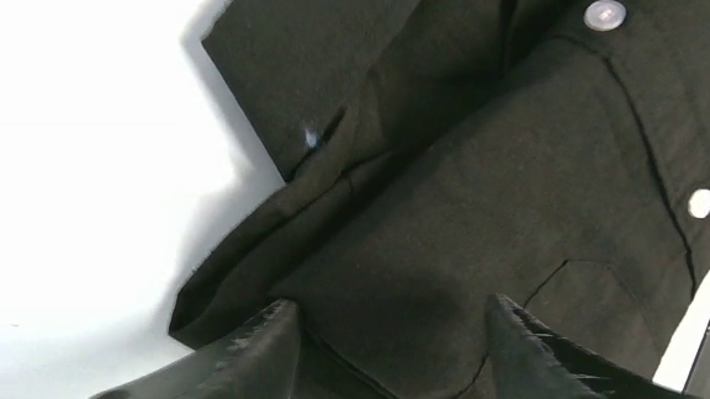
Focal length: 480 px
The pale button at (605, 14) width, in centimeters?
1.5 centimeters or so.
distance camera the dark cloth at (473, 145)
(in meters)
0.153 meters, roughly.
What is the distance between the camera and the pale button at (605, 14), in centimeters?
I'd estimate 17.3 centimeters.
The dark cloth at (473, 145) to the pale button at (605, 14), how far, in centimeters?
7.6 centimeters
